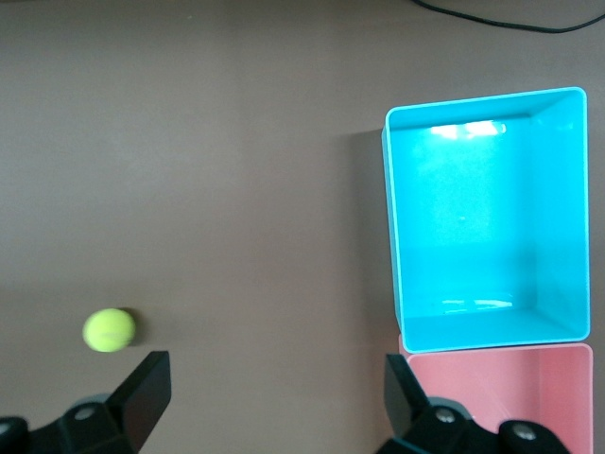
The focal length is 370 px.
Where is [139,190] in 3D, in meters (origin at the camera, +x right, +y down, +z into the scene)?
(-0.259, -0.059, 0.570)

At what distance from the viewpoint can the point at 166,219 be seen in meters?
0.57

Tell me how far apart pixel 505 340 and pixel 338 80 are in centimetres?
42.7

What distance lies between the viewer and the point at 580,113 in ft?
1.42

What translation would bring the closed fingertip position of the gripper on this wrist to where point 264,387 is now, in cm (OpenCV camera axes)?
(-5.6, 20.2, 43.7)

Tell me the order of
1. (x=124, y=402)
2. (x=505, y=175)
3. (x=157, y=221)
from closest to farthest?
(x=124, y=402), (x=505, y=175), (x=157, y=221)

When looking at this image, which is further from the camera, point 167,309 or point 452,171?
point 167,309

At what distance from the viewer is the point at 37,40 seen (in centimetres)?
54.8

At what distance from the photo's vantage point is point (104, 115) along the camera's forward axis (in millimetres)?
557

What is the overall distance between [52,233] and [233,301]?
315 mm

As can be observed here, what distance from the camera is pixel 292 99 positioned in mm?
539

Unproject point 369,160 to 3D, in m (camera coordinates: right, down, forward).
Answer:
(0.096, -0.101, 0.544)

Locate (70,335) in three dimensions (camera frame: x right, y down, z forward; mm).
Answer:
(-394, 179, 609)

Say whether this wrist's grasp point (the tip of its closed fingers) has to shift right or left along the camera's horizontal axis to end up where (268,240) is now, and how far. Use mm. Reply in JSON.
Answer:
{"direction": "left", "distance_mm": 45}

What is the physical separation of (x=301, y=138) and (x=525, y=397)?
534 mm

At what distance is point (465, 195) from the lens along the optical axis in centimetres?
54.5

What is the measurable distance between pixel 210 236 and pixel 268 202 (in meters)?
0.11

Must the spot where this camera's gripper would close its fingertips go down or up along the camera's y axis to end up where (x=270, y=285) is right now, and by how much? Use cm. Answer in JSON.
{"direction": "down", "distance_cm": 2.9}

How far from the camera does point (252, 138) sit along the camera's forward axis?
549 mm

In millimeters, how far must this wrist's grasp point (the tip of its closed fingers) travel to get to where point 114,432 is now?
76

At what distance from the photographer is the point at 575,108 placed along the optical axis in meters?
0.44

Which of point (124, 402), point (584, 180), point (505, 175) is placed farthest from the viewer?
point (505, 175)

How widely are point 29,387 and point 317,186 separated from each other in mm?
599

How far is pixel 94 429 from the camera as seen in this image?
99 mm

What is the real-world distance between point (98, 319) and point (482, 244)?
597 millimetres

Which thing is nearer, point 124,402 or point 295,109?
point 124,402

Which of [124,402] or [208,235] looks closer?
[124,402]
